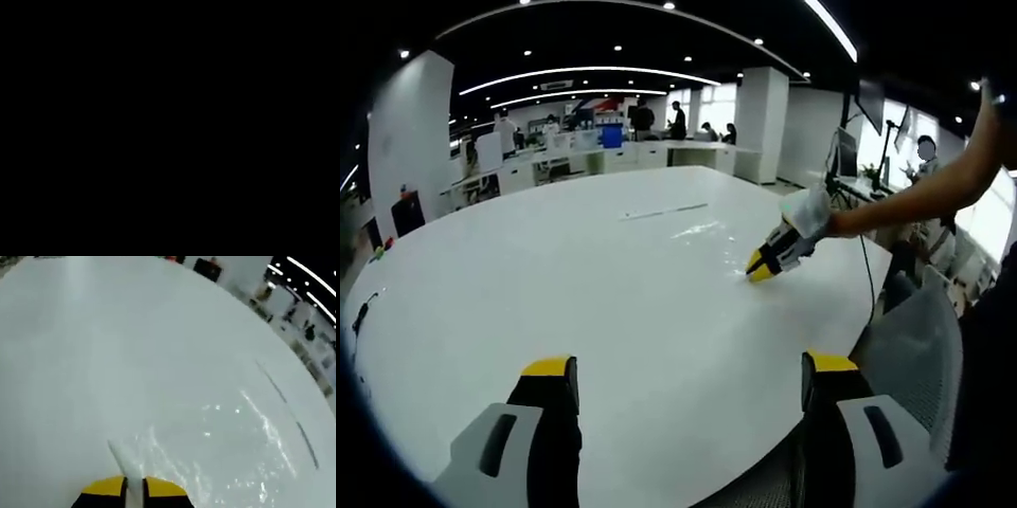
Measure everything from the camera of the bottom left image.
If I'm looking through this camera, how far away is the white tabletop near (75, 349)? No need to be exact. 18 cm
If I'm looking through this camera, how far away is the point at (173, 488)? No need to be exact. 8 cm
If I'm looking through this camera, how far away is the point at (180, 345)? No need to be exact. 27 cm
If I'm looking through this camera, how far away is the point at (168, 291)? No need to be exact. 47 cm
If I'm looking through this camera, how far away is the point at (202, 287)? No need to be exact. 71 cm
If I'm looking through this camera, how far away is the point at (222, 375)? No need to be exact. 26 cm
